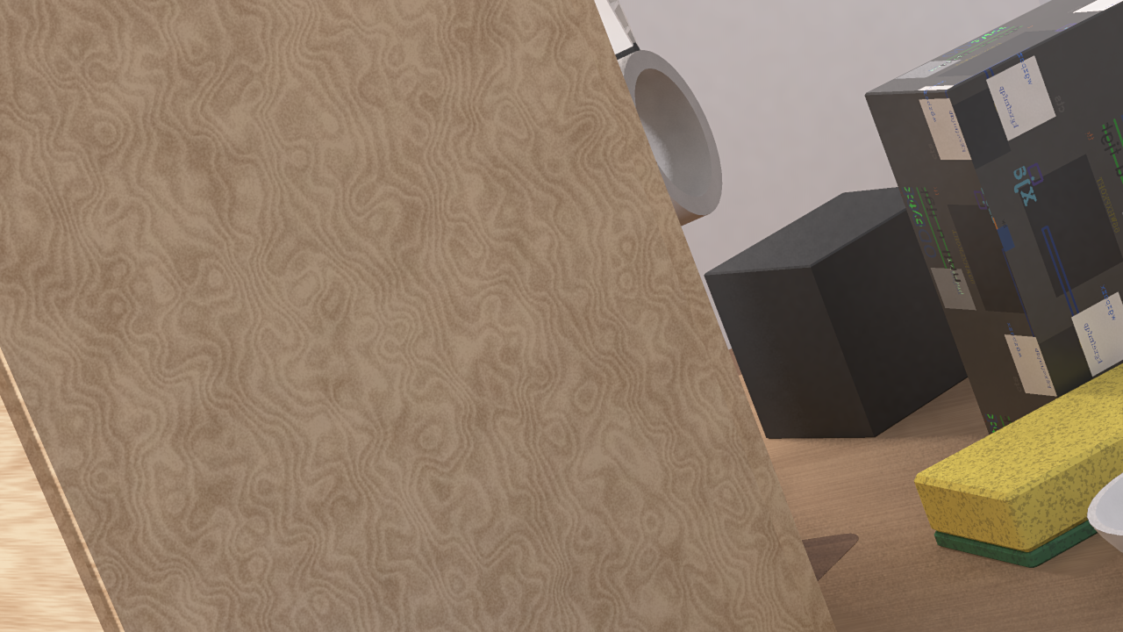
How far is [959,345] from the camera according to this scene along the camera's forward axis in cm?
132.6

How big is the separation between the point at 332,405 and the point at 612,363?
113 millimetres

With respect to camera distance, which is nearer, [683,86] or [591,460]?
[591,460]

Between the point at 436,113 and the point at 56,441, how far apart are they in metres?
0.174

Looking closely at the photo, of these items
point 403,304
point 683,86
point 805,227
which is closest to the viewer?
point 403,304

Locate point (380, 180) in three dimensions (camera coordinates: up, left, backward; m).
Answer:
(0.043, 0.057, -1.043)

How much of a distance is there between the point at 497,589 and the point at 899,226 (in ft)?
1.385

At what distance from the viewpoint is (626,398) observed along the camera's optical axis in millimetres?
1100

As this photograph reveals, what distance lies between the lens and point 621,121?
1.114 meters

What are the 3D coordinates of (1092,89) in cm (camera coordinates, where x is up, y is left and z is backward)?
(8.8, -20.6, -128.1)

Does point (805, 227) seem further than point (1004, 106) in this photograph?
Yes

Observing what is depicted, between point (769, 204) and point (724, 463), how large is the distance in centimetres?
368.1

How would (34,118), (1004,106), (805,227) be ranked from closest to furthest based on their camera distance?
(34,118) < (1004,106) < (805,227)

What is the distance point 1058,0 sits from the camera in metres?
1.335

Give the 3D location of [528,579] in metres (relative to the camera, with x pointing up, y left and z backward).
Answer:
(-0.086, 0.011, -1.071)

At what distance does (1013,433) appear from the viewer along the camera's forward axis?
1252 millimetres

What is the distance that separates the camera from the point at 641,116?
1854mm

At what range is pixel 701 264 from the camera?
4.772m

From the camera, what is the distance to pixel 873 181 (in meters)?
4.835

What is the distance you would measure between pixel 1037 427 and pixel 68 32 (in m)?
0.442

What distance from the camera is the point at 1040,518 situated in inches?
46.95

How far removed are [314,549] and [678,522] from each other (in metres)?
0.148
